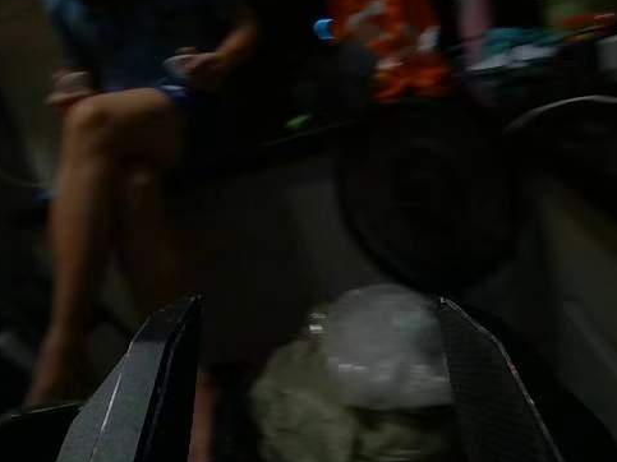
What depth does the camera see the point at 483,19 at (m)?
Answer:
1.352 m.
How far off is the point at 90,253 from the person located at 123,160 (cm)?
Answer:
18.7 cm.
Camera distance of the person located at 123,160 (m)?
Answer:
0.978 m.
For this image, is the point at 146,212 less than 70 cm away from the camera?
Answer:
No.
